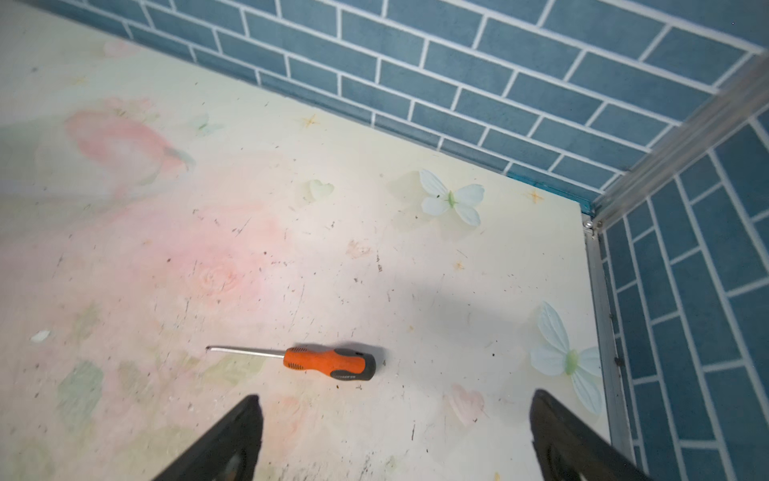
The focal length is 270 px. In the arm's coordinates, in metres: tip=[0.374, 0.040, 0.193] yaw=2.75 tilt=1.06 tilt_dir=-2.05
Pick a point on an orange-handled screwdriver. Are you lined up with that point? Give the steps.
Orange-handled screwdriver: at (317, 359)
Going straight down, the gripper lands at: (354, 426)
Offset right in the picture: about -0.038 m
Offset up in the picture: about 0.048 m
Picture right, in the arm's axes = (cos(yaw), sin(yaw)) = (cos(2.75), sin(2.75)) = (-0.924, 0.382)
Picture up, in the arm's axes = (-sin(yaw), cos(yaw)) = (-0.382, -0.924)
Move = offset right * picture right + offset up * picture up = -0.038 * (-0.924, 0.382) + 0.048 * (-0.382, -0.924) = (0.017, -0.059) m
New position = tip + move = (0.374, 0.040) + (0.017, -0.059) = (0.391, -0.019) m
Distance to move = sqrt(0.017^2 + (-0.059)^2) = 0.061 m
Lined up (within 0.02 m)? 0.061 >= 0.02, so no
